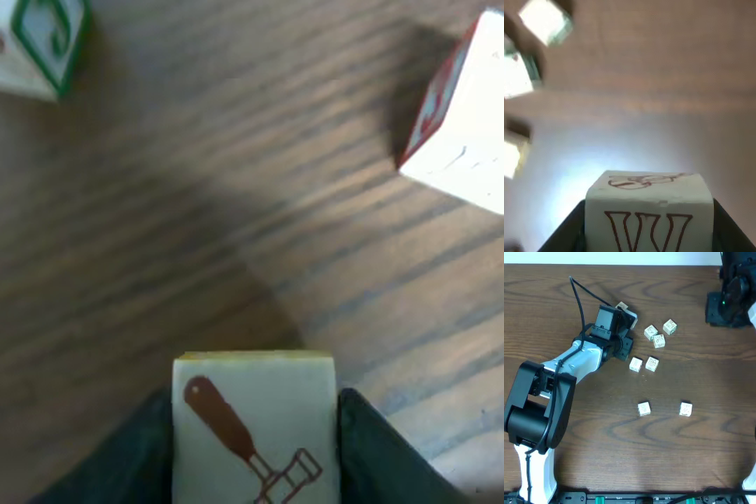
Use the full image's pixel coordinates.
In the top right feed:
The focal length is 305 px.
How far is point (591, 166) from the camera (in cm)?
32.5
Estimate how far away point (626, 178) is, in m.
0.095
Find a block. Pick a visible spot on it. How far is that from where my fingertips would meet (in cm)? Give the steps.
Where the fingertips would meet: pixel (642, 226), depth ≈ 9.5 cm
Block: pixel (648, 228), depth ≈ 7.9 cm
Ahead = object depth - fingertip depth = 7.9 - 9.5 = -1.6 cm
Right of the fingertips ≈ 0.2 cm
Down from the fingertips ≈ -0.5 cm
Total distance = sqrt(ahead^2 + right^2 + down^2) = sqrt((-1.6)^2 + 0.2^2 + (-0.5)^2) = 1.7 cm
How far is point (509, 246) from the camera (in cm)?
34.2
